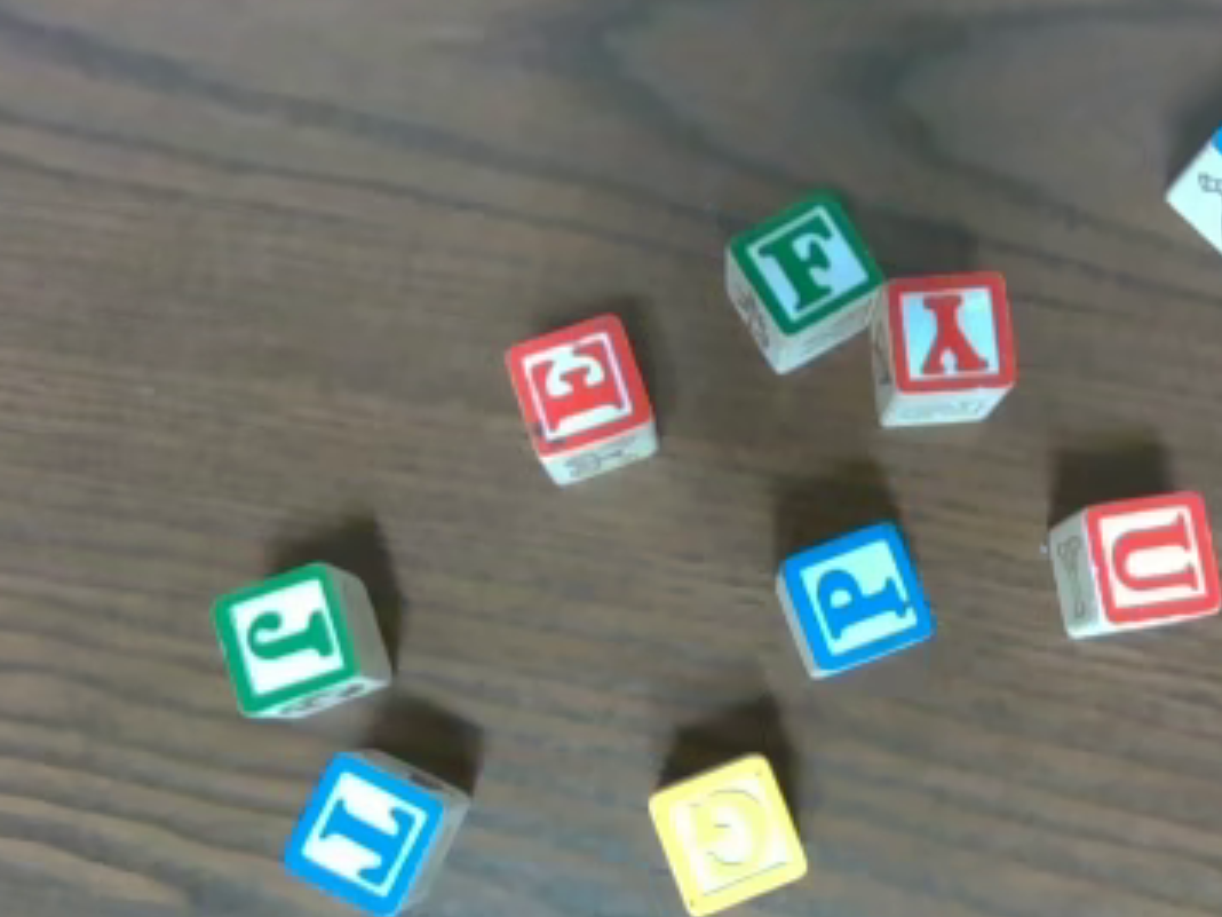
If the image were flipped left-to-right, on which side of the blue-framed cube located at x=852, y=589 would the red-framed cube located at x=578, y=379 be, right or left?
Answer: right
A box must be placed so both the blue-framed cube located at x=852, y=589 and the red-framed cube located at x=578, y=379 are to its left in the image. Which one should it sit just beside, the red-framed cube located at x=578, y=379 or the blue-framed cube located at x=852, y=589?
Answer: the blue-framed cube
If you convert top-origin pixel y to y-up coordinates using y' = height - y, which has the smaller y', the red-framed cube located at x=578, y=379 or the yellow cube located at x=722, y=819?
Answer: the yellow cube
